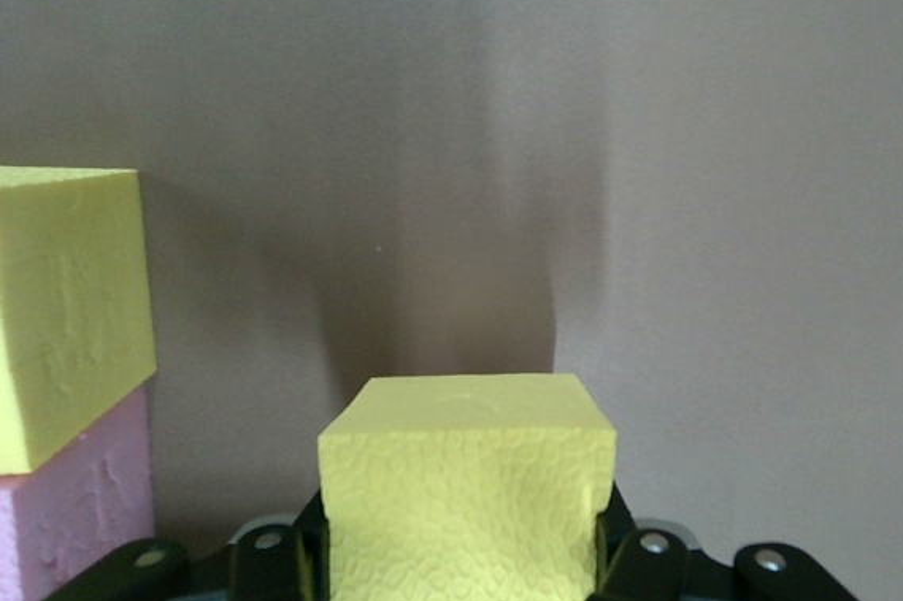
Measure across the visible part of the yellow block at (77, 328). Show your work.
Real size: about 6.6 cm
Edge pixels: (77, 170), (77, 433)
Size in the image = 433 - 170 = 263 px
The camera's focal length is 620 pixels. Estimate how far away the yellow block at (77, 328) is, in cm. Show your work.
Distance from the camera = focal length * real size / size in the image = 620 * 6.6 / 263 = 15.6 cm
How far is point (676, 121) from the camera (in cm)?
18.9
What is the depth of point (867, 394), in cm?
21.6
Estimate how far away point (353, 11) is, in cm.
17.3
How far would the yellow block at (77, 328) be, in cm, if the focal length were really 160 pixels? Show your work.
Distance from the camera = focal length * real size / size in the image = 160 * 6.6 / 263 = 4.0 cm
